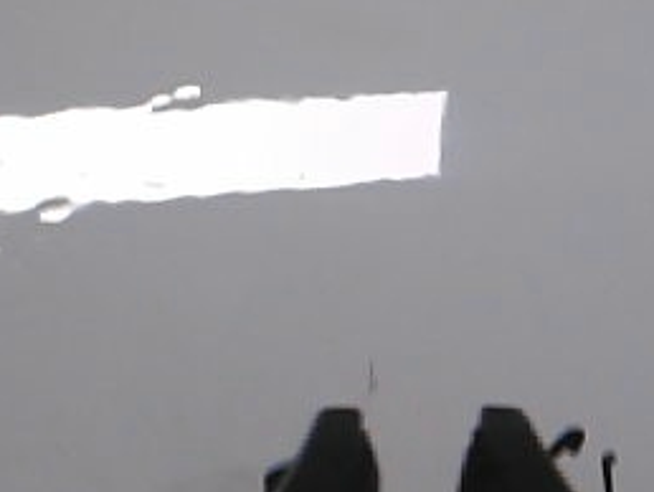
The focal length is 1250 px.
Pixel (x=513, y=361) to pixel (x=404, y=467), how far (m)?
0.051 metres
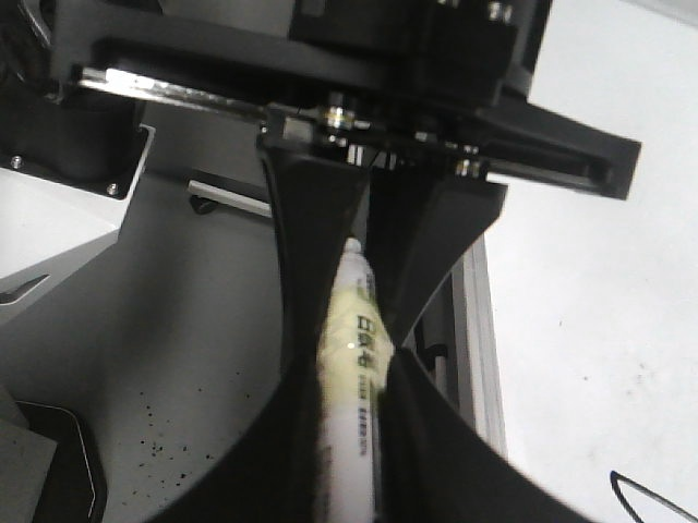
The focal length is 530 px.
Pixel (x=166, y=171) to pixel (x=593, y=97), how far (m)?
1.140 metres
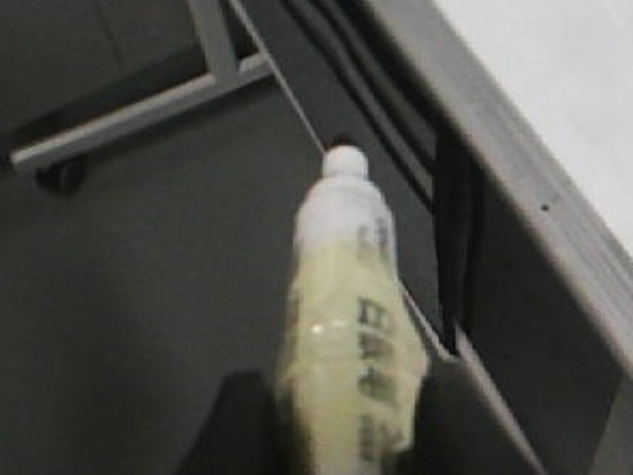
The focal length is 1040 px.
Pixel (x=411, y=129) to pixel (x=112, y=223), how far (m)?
0.904 metres
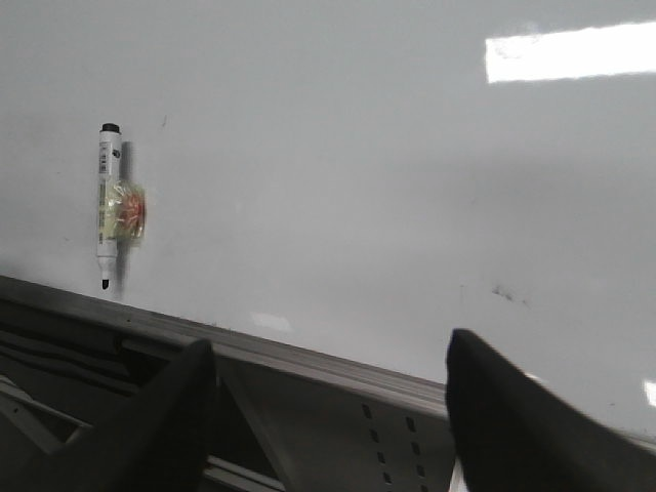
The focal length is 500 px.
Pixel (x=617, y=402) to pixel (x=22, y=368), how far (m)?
0.798 metres
